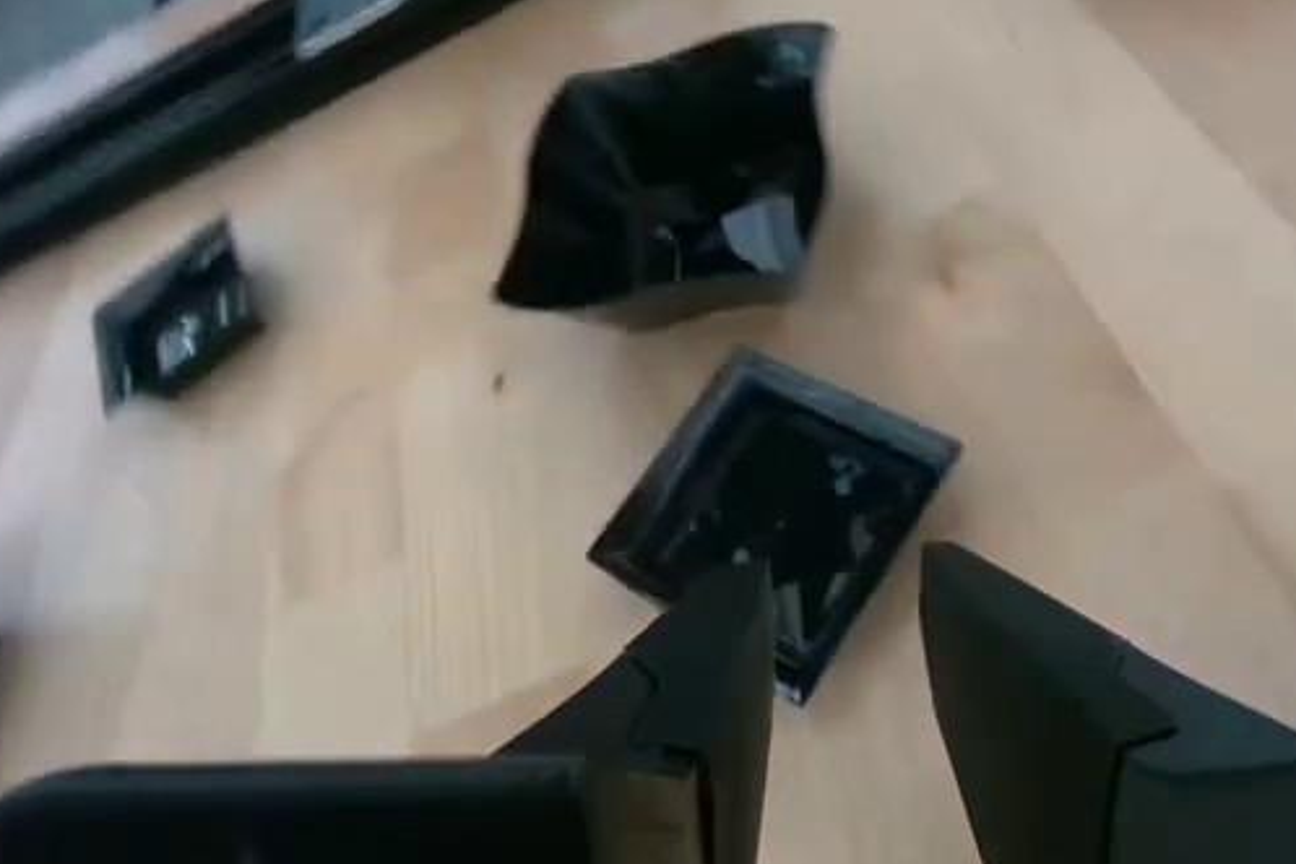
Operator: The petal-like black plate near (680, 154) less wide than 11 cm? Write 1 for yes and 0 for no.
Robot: 1
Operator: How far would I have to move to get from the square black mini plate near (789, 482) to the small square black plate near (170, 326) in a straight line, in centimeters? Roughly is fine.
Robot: 25 cm
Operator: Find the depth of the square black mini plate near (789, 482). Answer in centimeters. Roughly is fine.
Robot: 19 cm
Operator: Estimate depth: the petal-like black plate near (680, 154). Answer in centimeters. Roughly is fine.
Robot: 23 cm
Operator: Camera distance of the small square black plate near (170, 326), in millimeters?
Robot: 301 mm
